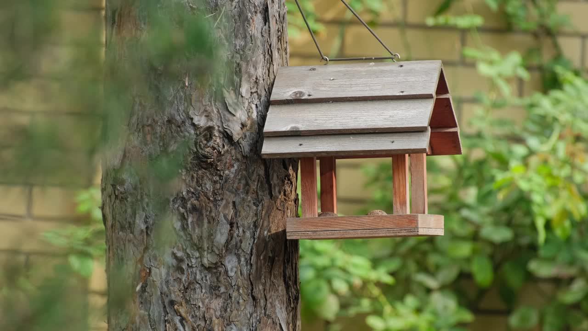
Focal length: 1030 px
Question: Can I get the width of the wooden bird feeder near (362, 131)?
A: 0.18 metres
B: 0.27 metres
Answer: B

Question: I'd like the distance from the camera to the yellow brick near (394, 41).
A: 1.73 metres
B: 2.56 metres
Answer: B

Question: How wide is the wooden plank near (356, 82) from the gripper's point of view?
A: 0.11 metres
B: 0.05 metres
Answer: B

